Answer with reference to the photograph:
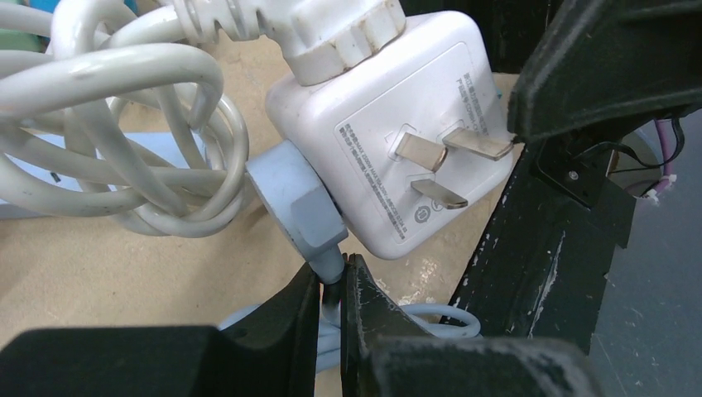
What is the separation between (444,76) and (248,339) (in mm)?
78

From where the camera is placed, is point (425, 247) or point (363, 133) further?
point (425, 247)

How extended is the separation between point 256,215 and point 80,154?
0.526 feet

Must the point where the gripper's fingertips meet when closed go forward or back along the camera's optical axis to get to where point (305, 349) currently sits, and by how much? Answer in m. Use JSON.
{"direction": "back", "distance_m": 0.055}

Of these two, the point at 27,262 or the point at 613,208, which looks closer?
the point at 27,262

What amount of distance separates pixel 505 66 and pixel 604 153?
27.0cm

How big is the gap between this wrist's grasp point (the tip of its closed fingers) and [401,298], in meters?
0.125

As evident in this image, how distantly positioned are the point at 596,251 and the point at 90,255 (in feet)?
1.280

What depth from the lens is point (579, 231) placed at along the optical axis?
319 mm

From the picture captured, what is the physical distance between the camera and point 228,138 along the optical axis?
149mm

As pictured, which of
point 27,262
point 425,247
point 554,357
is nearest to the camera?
point 554,357

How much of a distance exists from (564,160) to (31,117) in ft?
1.264

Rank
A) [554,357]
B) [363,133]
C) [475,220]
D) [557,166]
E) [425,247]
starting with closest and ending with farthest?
[554,357] → [363,133] → [425,247] → [475,220] → [557,166]

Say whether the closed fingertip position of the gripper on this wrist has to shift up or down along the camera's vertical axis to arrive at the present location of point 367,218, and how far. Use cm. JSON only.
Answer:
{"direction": "up", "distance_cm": 1.9}

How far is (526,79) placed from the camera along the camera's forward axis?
0.252 ft

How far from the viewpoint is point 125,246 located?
0.729 ft

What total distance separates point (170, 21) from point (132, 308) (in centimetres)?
18.9

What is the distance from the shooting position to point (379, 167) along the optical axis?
0.314 ft

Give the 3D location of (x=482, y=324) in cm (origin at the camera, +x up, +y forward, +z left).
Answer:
(-9.1, 26.3, -9.3)

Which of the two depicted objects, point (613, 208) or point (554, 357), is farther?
point (613, 208)

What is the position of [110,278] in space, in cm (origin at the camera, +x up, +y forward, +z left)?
(-4.6, 21.3, 14.9)

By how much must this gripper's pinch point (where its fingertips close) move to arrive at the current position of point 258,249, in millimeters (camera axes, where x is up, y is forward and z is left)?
(-8, 95, 59)

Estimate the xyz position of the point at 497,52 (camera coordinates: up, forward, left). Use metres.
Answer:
(0.069, 0.162, -0.065)

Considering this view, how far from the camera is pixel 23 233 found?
8.28 inches

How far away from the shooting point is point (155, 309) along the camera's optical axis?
8.41 inches

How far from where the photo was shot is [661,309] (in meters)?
0.309

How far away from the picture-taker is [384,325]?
8.2cm
